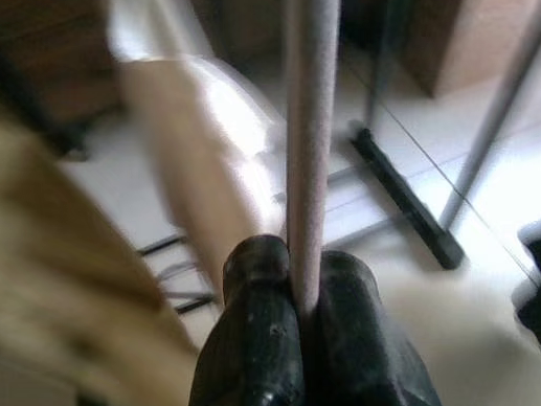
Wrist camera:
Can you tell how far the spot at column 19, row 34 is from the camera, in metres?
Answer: 0.795
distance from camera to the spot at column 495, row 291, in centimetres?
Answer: 78.8
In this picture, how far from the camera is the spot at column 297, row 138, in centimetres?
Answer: 6.3
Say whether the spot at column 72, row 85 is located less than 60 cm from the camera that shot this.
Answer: no
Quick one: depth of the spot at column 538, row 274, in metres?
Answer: 0.691
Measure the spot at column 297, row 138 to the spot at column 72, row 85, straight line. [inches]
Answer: 36.2
